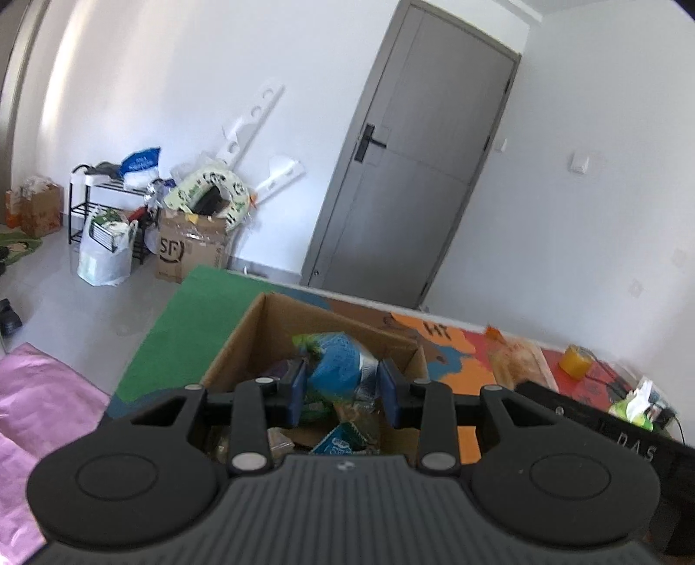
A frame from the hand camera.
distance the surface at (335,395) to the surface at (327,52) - 1.9 m
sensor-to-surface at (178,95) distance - 1.4 m
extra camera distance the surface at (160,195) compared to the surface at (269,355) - 1.1 m
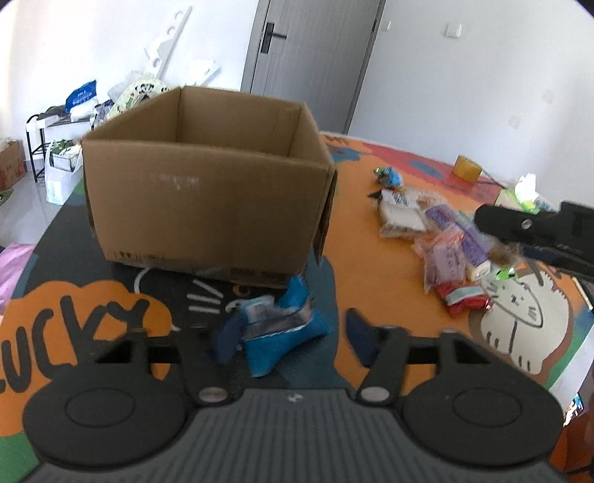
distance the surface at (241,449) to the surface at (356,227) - 0.3 m
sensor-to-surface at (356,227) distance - 0.3 m
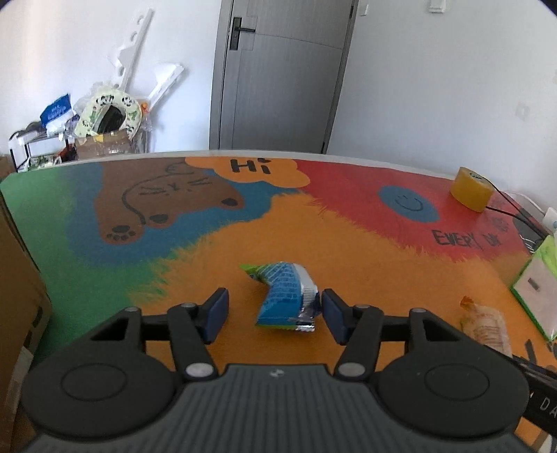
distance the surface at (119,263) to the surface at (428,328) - 0.2 m
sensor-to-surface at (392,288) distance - 0.2 m
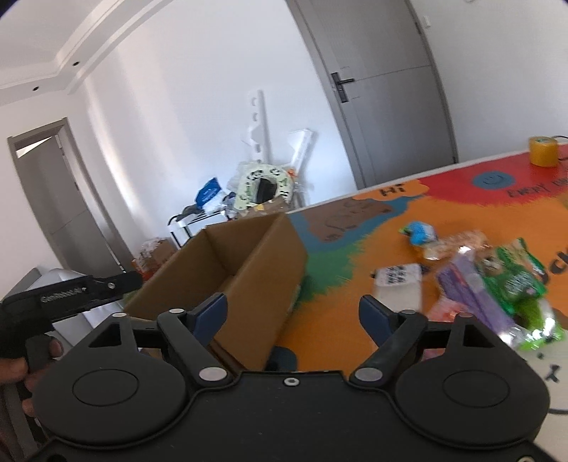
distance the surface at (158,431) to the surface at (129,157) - 2.7 m
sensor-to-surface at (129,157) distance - 2.1 m
